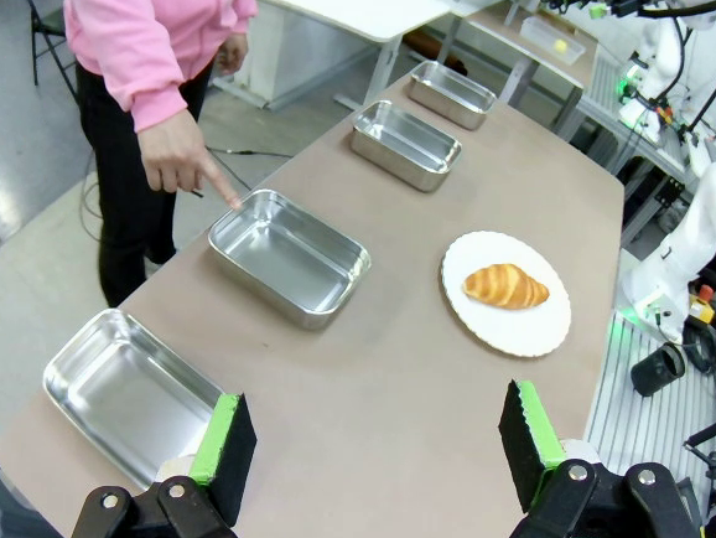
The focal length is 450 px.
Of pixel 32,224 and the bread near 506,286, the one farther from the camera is pixel 32,224.
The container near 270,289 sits fifty-one centimetres from the camera.
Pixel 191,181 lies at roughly fifty-four centimetres from the camera.
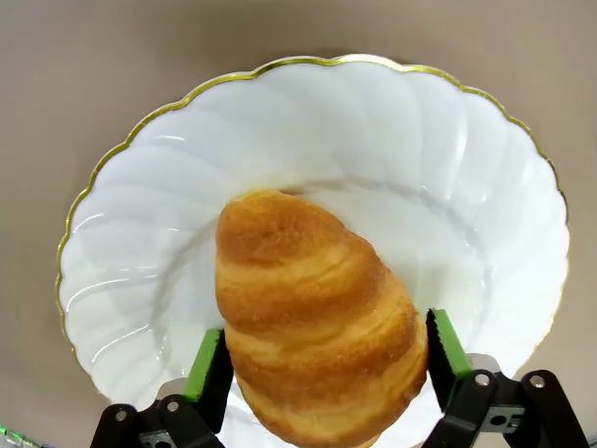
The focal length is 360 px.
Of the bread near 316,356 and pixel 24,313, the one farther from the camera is pixel 24,313.
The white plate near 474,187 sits eleven centimetres from the camera.
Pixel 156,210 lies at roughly ten centimetres from the camera.
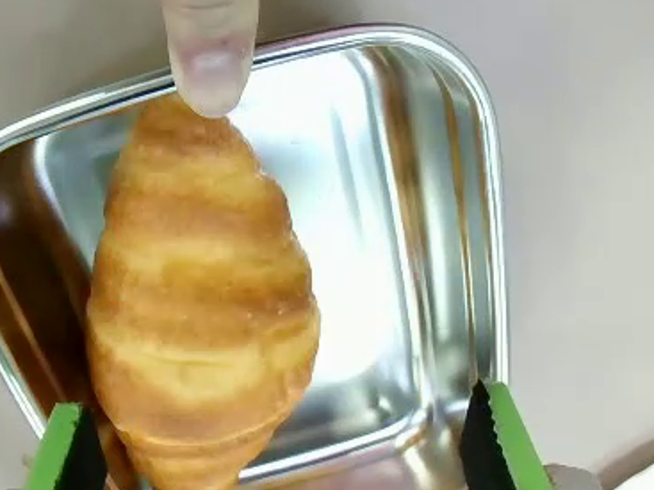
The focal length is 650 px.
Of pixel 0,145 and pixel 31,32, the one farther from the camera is pixel 31,32.
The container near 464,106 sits fifteen centimetres from the camera.
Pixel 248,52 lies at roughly twelve centimetres from the camera.
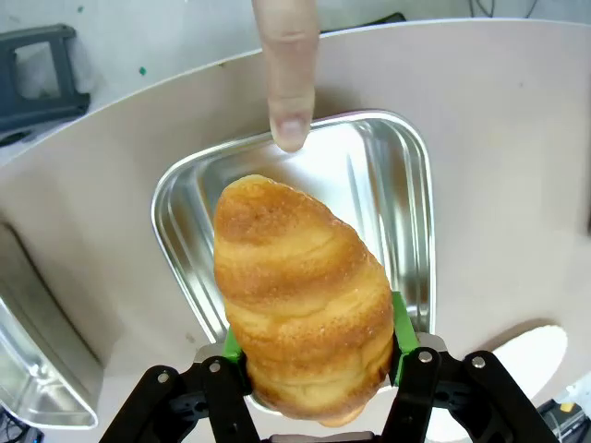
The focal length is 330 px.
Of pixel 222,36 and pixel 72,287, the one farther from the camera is pixel 222,36.
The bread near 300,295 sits nine centimetres from the camera.
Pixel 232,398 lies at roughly nine centimetres from the camera.
